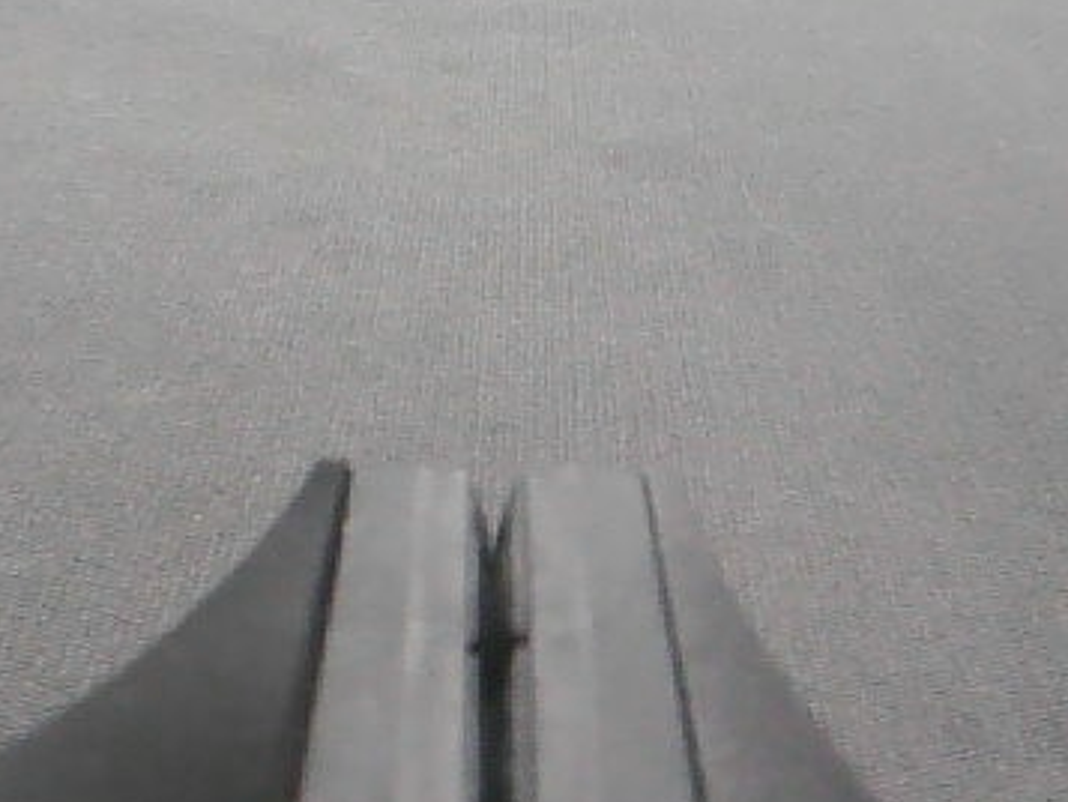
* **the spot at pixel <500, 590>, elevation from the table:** 13.1 cm
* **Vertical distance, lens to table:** 19.7 cm
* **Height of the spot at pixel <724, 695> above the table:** 13.4 cm
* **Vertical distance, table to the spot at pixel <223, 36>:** 0.0 cm
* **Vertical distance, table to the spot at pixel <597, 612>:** 13.3 cm
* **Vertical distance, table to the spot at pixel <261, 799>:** 13.9 cm
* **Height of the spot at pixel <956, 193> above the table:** 0.0 cm
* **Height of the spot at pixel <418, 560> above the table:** 13.1 cm
